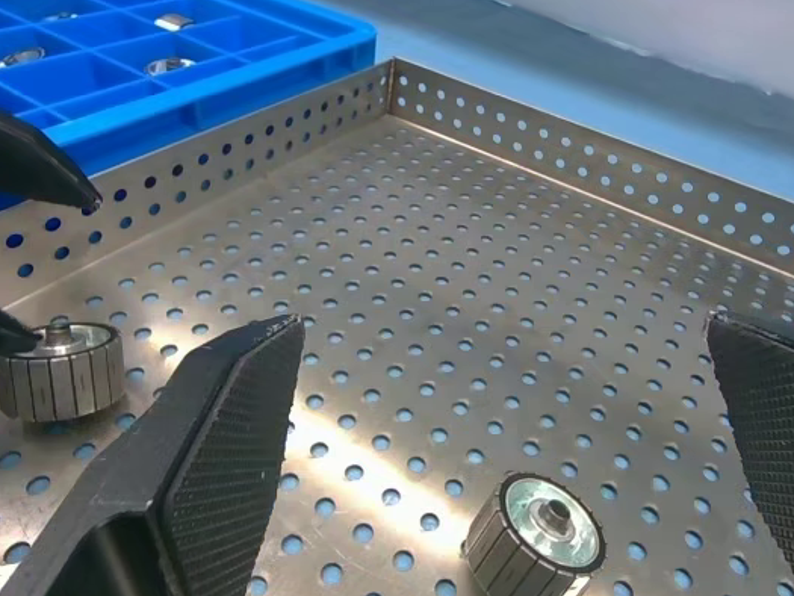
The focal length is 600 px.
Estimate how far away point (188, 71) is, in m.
0.379
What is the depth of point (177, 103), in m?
0.301
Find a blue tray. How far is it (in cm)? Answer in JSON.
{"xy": [265, 46], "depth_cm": 42.6}
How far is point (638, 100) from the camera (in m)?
0.544
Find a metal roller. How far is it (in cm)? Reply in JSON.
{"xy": [67, 378], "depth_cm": 20.0}
